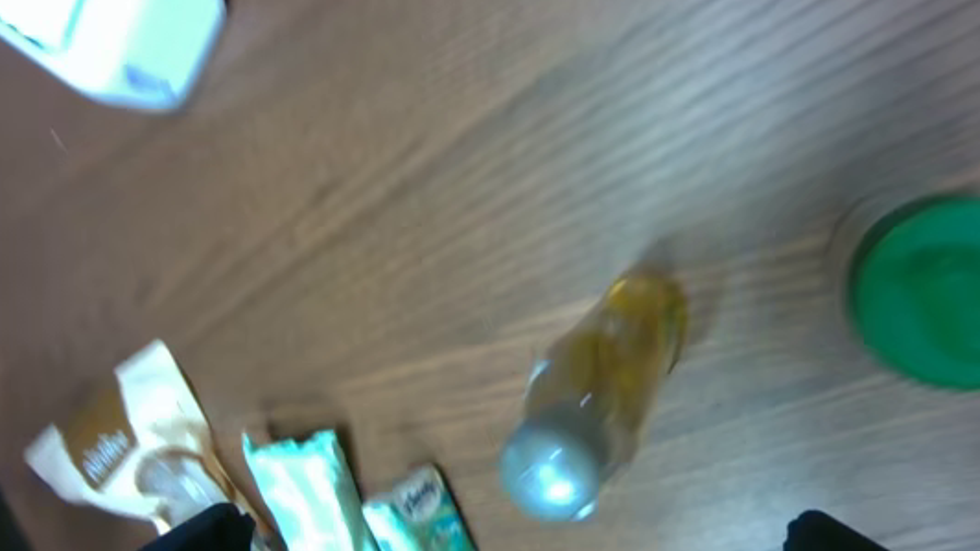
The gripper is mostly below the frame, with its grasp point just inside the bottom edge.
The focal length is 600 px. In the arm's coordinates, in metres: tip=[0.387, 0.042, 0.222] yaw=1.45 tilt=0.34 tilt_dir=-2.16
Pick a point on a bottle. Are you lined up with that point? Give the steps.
Bottle: pixel (599, 375)
Going straight down, the gripper lands at: (673, 270)
Offset right in the image ~ -0.012 m
Offset up in the image ~ -0.014 m
Image right, in the arm's axes = (cos(yaw), sin(yaw)) = (cos(1.45), sin(1.45)) = (0.121, 0.993)
Image up, in the arm's axes = (-sin(yaw), cos(yaw)) = (-0.993, 0.121)
Move = offset right * image right + offset up * image up = -0.012 * (0.121, 0.993) + (-0.014) * (-0.993, 0.121) = (0.012, -0.014) m
Goal = tip + move = (0.387, 0.042) + (0.012, -0.014) = (0.399, 0.028) m
Distance to move = sqrt(0.012**2 + (-0.014)**2) = 0.018 m
Lined up (within 0.02 m)? 0.018 < 0.02, so yes
